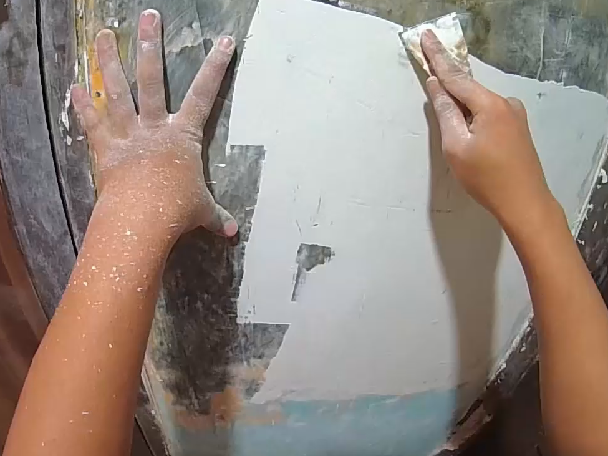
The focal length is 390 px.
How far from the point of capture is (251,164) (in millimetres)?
318

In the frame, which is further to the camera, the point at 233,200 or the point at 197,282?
the point at 197,282

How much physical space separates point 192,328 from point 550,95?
46.8 cm

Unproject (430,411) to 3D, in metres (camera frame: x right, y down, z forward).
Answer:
(0.241, 0.335, 0.625)

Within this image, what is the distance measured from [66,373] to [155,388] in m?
0.336

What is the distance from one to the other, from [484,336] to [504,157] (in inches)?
14.51

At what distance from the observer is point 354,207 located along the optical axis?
0.358 metres

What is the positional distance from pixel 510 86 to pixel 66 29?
0.390 meters

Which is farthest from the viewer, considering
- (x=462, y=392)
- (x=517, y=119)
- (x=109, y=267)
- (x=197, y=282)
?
(x=462, y=392)

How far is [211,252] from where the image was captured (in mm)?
357

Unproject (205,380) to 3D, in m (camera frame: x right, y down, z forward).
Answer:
(-0.127, 0.200, 0.463)

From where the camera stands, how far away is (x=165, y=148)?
9.60 inches

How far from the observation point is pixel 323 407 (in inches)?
21.46

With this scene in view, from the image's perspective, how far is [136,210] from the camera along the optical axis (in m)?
0.203

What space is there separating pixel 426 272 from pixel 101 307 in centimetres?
34.6

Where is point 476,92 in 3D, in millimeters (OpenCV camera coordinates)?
(130, -101, 253)

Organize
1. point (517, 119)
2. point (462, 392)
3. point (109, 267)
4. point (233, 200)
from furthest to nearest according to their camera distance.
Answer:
1. point (462, 392)
2. point (233, 200)
3. point (517, 119)
4. point (109, 267)

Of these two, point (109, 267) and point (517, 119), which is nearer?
point (109, 267)

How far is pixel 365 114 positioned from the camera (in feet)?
1.018

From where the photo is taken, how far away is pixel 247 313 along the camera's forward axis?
1.340ft

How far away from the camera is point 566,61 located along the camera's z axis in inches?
11.93

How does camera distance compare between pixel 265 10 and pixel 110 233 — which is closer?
pixel 110 233

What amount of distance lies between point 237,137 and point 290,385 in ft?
1.155
